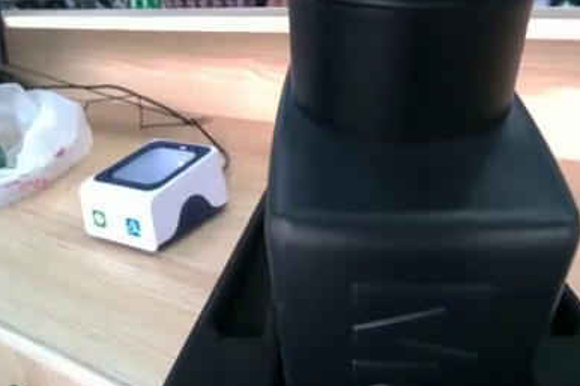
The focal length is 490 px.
Side to side, the width of the scanner is about 5.9 inches.
From the viewpoint of this photo, the scanner is 17.7 inches away.
The scanner and the black pump bottle sit about 17.1 inches from each other.
